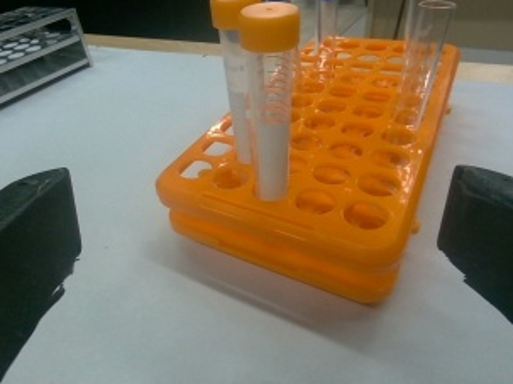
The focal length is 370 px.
| farther object (the orange rack | the orange cap near (268,17)) | The orange rack |
| gripper opening for the orange cap near (268,17) | 2.0 cm |
